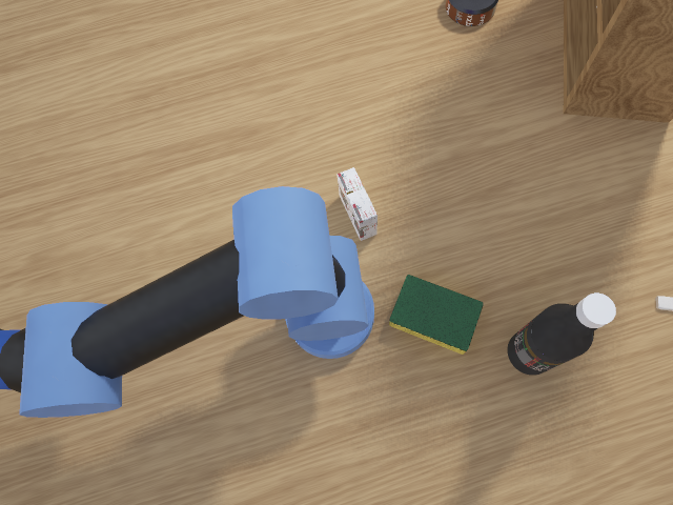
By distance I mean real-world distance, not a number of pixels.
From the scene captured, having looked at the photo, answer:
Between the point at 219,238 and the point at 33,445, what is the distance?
36.9cm

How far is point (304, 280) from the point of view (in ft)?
1.51

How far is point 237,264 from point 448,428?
1.235 ft

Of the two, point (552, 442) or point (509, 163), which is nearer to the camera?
point (552, 442)

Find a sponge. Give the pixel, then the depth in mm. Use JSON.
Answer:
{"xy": [435, 314], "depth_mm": 710}

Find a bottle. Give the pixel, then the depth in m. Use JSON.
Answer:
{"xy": [559, 334], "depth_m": 0.557}

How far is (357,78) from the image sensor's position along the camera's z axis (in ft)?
2.91

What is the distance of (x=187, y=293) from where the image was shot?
49.4 cm

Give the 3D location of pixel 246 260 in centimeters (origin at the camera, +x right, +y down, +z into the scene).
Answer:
(-7.9, 0.7, 47.4)

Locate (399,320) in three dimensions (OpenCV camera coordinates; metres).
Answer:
(0.083, 0.089, 0.710)

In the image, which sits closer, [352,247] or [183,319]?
[183,319]

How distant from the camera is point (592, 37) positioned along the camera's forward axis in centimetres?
86.8

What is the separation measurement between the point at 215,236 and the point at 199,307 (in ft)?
1.06

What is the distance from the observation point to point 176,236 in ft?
2.65

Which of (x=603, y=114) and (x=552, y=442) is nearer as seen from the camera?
(x=552, y=442)

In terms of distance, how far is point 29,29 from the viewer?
0.97 m

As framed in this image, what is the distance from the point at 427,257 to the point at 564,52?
425mm

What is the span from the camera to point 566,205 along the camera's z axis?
2.581 feet

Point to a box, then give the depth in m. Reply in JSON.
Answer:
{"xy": [358, 204], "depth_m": 0.730}

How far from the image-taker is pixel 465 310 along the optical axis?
0.71 metres
